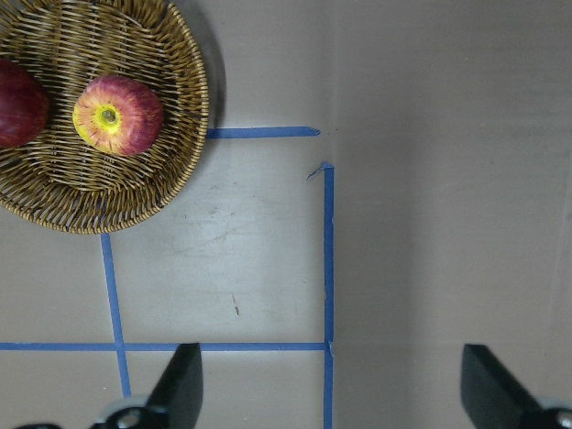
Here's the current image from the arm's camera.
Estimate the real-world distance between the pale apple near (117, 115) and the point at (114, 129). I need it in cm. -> They're about 1.3 centimeters apart.
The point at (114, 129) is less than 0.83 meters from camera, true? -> Yep.
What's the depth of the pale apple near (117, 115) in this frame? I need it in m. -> It's about 0.357 meters away.
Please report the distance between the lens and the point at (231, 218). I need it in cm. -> Close to 44.3 centimeters.
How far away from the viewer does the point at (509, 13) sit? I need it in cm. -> Around 38.4 centimeters.
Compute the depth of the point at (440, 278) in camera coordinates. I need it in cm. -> Roughly 45.0 centimeters from the viewpoint.
